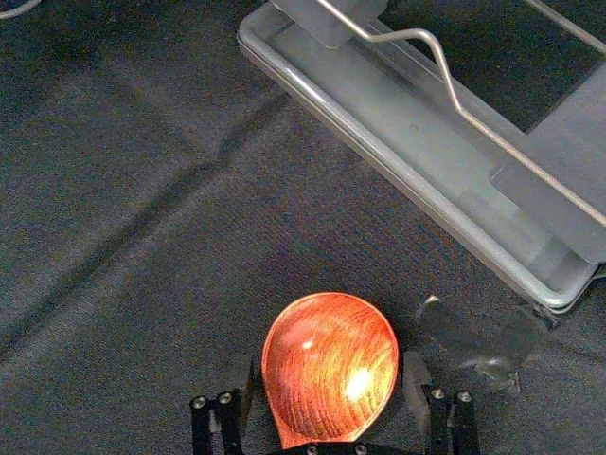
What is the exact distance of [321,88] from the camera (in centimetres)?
22.1

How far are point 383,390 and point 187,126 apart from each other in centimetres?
18.5

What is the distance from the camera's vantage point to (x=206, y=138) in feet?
0.749

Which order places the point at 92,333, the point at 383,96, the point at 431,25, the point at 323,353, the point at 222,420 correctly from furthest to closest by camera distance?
the point at 431,25, the point at 383,96, the point at 92,333, the point at 323,353, the point at 222,420

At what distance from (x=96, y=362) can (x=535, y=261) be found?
0.234 metres

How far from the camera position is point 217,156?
0.225 m

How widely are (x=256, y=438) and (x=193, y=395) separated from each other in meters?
0.039

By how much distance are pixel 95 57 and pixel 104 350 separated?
0.184m

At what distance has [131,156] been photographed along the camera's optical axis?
0.225 m

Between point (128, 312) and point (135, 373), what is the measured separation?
1.27 inches

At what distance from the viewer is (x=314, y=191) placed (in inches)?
8.51

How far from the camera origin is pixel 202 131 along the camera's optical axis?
0.754 feet

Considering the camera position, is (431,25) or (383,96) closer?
(383,96)

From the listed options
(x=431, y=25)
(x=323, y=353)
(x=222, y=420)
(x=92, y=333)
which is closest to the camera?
(x=222, y=420)

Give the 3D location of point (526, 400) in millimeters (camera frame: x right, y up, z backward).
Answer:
(113, -87, -187)

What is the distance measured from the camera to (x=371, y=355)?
17.3cm

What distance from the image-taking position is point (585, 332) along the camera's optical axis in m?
0.193

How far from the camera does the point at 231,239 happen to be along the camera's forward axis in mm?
211

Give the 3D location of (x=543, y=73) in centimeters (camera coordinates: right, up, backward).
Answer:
(15.1, 9.7, -23.1)

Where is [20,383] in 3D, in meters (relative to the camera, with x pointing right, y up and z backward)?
(-0.148, -0.082, -0.194)

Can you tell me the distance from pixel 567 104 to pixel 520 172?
0.124 ft

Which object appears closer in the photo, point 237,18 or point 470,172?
point 470,172

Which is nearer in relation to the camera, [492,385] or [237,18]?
[492,385]
